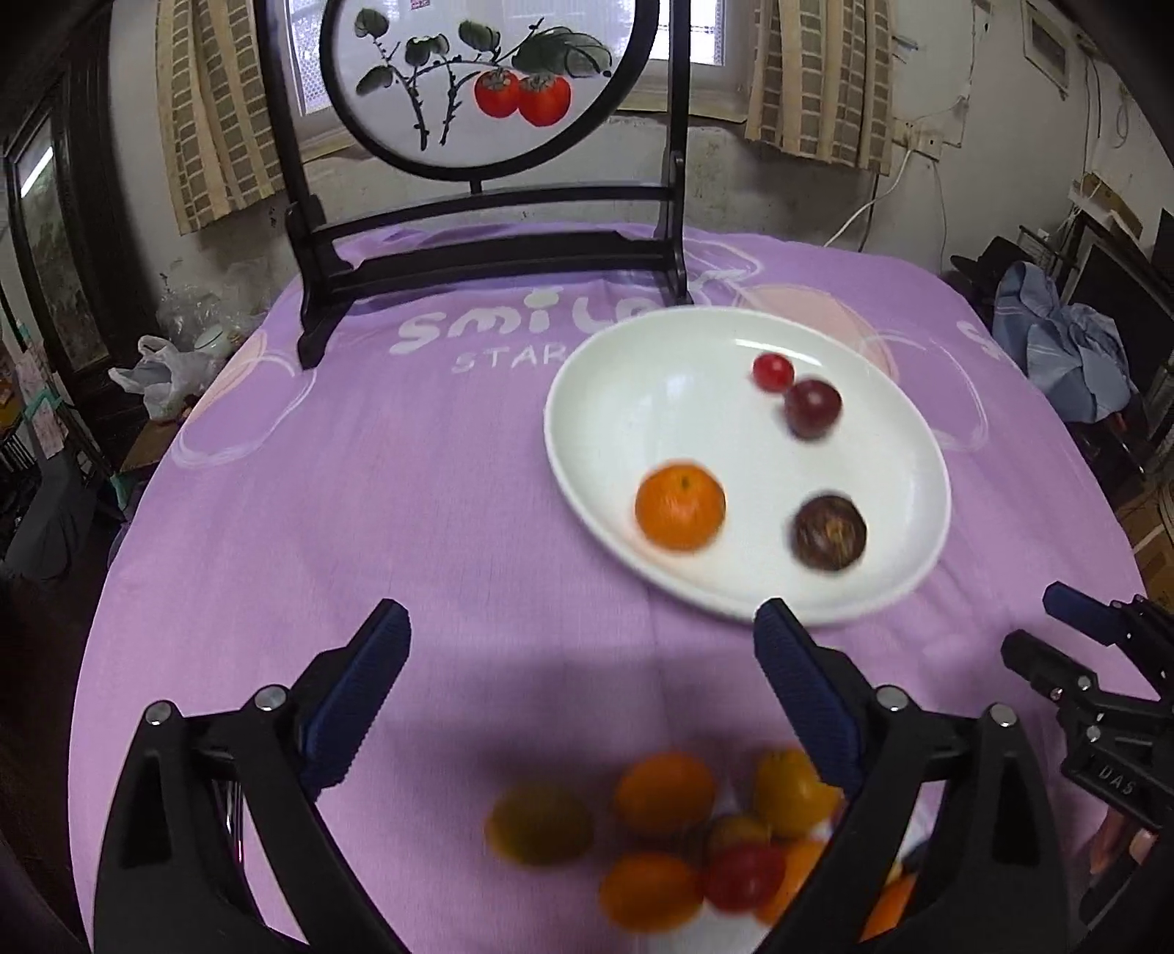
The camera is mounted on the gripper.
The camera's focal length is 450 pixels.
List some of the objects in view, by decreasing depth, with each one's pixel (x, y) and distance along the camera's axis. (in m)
1. white plate: [651, 390]; 0.298 m
2. red cherry tomato: [772, 372]; 0.292 m
3. red fruit: [812, 406]; 0.260 m
4. orange fruit: [679, 506]; 0.202 m
5. orange fruit: [665, 795]; 0.133 m
6. orange fruit: [726, 831]; 0.127 m
7. orange fruit: [538, 825]; 0.125 m
8. orange fruit: [789, 795]; 0.125 m

